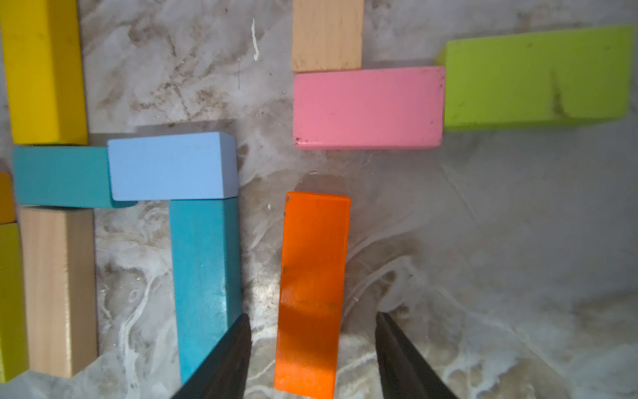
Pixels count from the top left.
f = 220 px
Report the horizontal and vertical correction that brings the gripper in line with the orange block at <312, 276>.
Answer:
Slide 0.1 inches to the left and 0.5 inches up.
how far left-right is the pink block at <367, 109> relative to the hand
Answer:
About 0.8 inches to the right.
to point at the green block at <535, 77> how must the gripper move in left right and up down
Answer:
Shift it 3.2 inches to the right and 3.5 inches up.
How much further along its pointing direction must the tool tip go to reach the level of the orange block at <312, 276>?
Answer:
Something like 0.5 inches.
How far ahead of your fingertips is the green block at <535, 77>, counting only the way the gripper faces?
Answer:
Estimated 1.2 inches.
